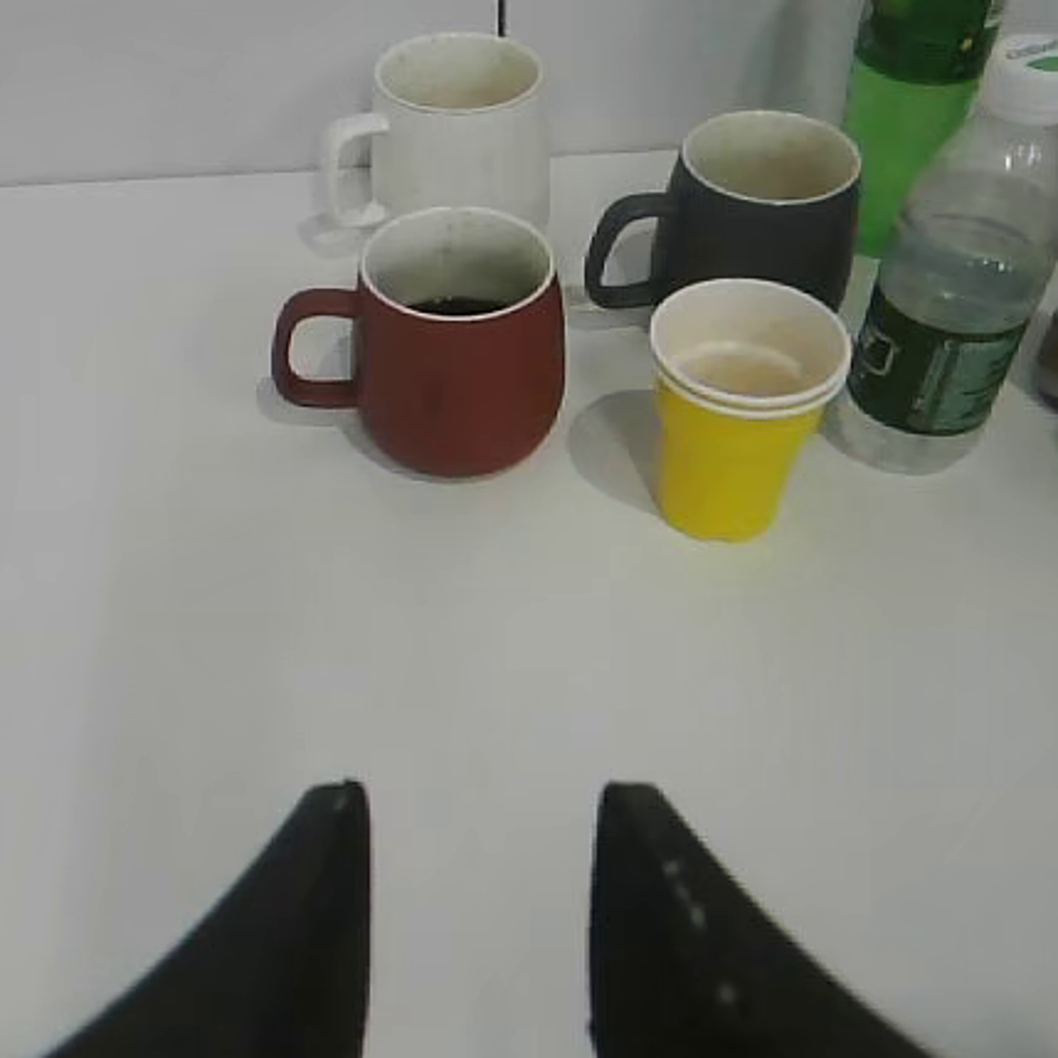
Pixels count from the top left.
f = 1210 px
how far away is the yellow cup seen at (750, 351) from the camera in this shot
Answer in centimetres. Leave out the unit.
48.1
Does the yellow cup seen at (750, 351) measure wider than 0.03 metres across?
yes
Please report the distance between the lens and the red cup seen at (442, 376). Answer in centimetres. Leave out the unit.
46.0
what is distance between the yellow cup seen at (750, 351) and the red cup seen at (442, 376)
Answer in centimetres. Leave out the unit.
12.4
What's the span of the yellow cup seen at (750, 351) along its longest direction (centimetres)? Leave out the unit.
9.9
